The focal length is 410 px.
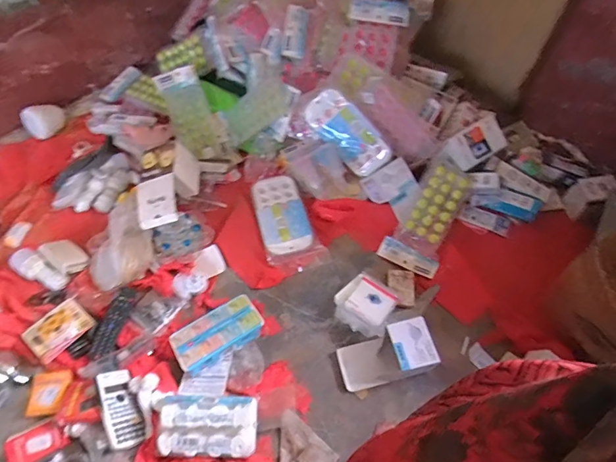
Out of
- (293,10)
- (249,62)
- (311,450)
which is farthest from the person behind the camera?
(249,62)

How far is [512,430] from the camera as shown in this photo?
17.1 cm

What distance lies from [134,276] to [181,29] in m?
0.830

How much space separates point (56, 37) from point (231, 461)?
1.281 m

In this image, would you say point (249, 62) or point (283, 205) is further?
point (249, 62)

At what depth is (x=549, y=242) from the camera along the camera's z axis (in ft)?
3.701

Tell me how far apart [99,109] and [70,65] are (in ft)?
0.490

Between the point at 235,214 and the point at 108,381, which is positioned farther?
the point at 235,214

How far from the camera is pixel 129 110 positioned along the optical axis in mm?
1396

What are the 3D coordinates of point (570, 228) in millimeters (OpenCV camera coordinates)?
(730, -6, 1144)

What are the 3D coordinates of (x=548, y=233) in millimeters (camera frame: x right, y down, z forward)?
(658, 8, 1125)

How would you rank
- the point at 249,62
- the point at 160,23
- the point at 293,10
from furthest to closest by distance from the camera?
the point at 160,23, the point at 249,62, the point at 293,10

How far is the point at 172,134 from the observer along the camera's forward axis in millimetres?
1235

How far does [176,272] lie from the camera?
1.001 m

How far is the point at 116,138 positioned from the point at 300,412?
0.861 m

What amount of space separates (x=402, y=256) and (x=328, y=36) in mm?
600

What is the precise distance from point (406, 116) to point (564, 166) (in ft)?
1.699

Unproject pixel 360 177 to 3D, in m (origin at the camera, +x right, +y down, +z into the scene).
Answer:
(0.146, -0.148, 1.134)

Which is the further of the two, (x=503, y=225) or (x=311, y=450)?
(x=503, y=225)

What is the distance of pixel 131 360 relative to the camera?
0.874 m

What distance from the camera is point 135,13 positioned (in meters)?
1.325

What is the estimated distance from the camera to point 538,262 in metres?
1.112

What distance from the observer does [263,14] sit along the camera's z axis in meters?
1.097
